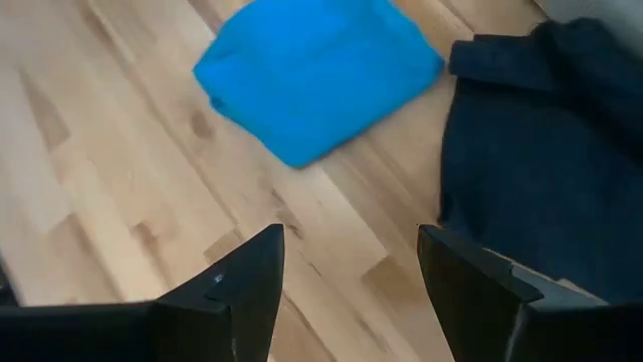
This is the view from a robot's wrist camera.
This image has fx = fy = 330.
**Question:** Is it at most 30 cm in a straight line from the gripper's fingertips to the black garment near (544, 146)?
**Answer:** yes

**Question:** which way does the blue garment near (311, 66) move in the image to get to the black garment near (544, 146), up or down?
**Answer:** down

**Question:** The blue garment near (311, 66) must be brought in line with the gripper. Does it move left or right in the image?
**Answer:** right

